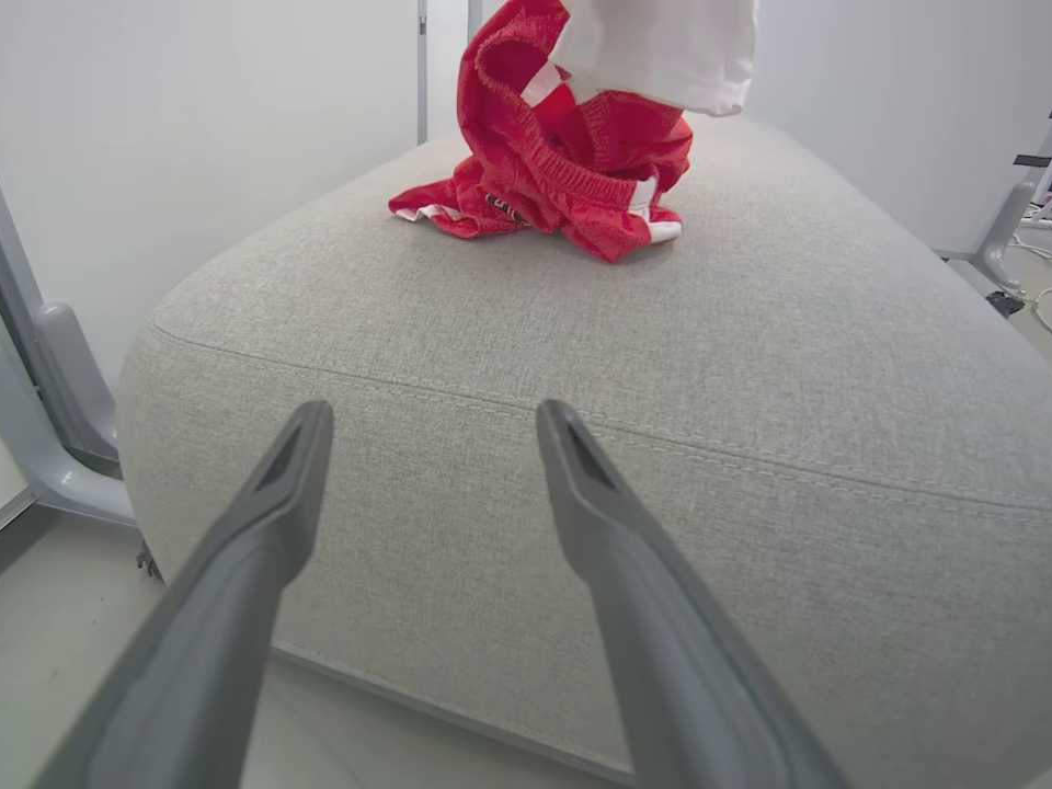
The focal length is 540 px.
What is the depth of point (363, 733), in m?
0.429
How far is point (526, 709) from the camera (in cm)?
30.1
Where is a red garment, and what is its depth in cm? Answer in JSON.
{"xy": [580, 149], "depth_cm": 30.8}
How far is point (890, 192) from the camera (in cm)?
114.7
